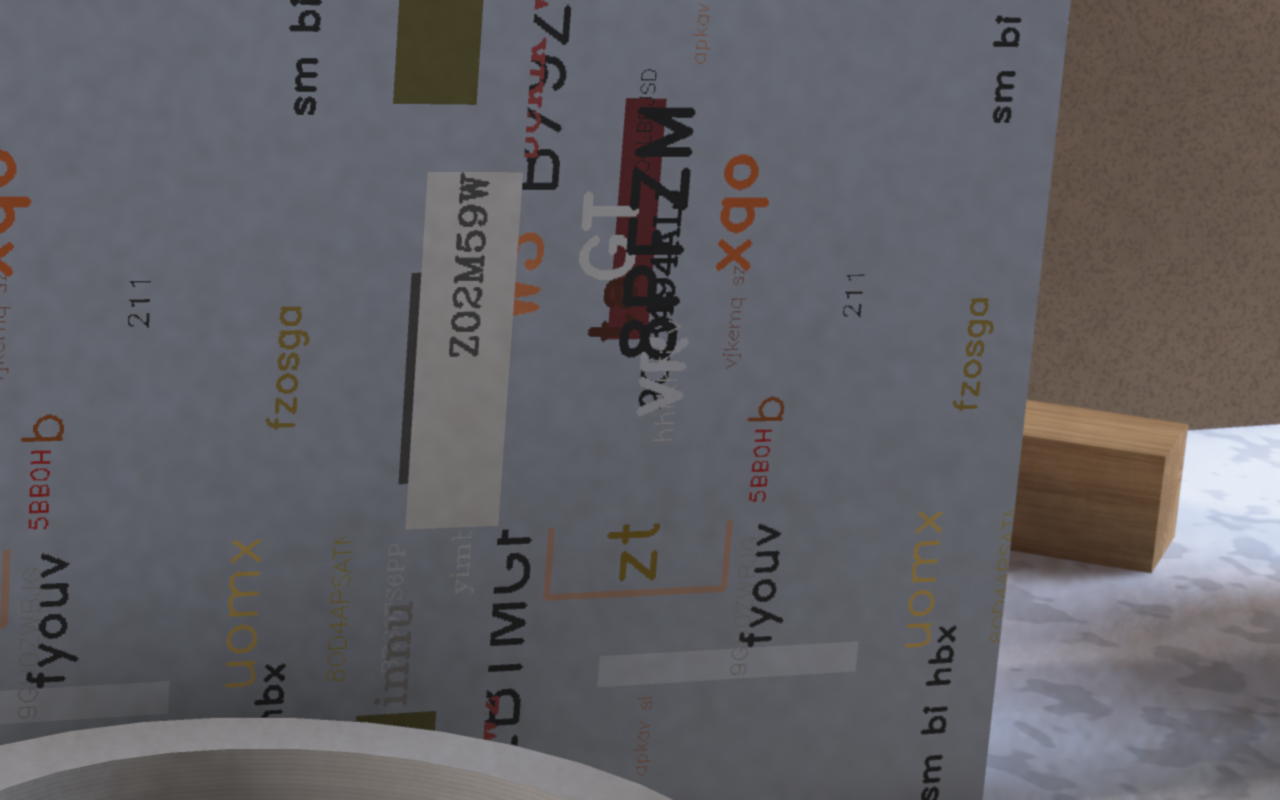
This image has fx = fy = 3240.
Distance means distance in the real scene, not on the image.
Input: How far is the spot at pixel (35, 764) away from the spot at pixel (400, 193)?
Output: ~2.9 inches
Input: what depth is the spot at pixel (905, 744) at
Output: ~15.9 inches
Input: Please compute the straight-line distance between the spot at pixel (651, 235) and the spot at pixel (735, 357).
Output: ~0.7 inches
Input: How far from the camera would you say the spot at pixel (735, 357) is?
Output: ~15.0 inches
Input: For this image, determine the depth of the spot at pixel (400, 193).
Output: ~14.2 inches
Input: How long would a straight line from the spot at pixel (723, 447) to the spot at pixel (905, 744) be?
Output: ~1.9 inches
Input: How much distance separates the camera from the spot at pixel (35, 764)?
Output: ~13.2 inches
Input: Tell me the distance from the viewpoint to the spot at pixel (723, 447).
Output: ~15.1 inches
